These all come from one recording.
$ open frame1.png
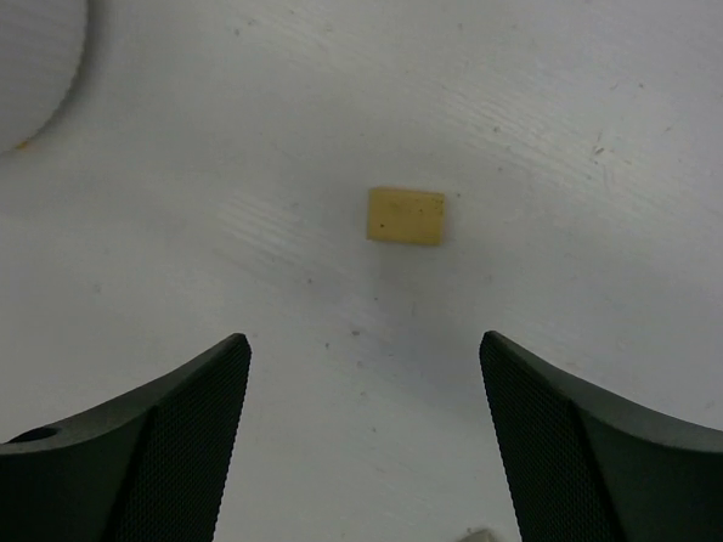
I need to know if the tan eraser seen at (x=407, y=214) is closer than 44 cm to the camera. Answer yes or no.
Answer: yes
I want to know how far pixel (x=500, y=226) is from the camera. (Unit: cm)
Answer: 21.1 cm
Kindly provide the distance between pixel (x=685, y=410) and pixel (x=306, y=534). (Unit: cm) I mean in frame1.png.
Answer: 20.3 cm
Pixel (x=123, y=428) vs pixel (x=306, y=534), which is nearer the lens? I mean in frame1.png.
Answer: pixel (x=123, y=428)
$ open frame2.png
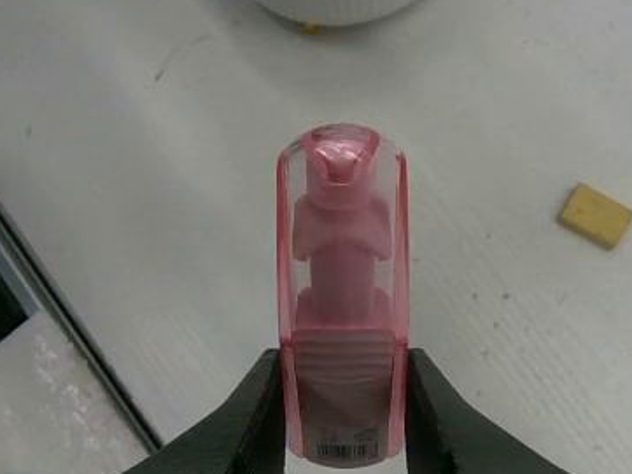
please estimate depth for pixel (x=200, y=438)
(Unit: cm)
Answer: 9.5 cm
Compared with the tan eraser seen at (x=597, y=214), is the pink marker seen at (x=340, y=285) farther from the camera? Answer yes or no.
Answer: no
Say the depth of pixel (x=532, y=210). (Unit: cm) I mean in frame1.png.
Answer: 20.7 cm
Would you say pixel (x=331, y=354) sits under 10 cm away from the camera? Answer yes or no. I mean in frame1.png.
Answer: no
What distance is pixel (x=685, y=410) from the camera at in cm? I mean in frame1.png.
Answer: 21.7 cm
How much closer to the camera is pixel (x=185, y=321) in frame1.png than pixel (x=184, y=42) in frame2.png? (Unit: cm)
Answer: 16.7 cm
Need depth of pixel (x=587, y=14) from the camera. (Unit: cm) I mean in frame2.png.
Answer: 38.5 cm
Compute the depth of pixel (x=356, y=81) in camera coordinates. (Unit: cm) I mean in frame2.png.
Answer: 39.1 cm
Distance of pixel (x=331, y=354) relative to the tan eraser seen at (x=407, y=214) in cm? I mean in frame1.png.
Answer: 8.0 cm
